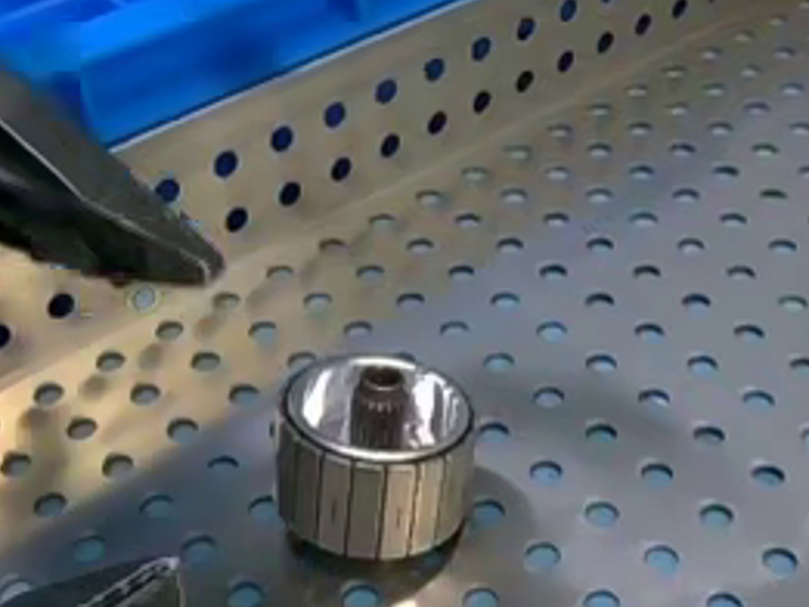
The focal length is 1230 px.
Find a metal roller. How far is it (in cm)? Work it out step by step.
Position in the image: (376, 435)
Opposite edges: (376, 357), (376, 558)
Size in the image = 558 - 357 = 201 px
Real size ≈ 3.6 cm
Depth = focal length · real size / size in the image = 1230 · 3.6 / 201 = 22.0 cm
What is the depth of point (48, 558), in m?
0.232
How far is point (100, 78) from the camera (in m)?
0.261
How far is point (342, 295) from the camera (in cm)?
28.4
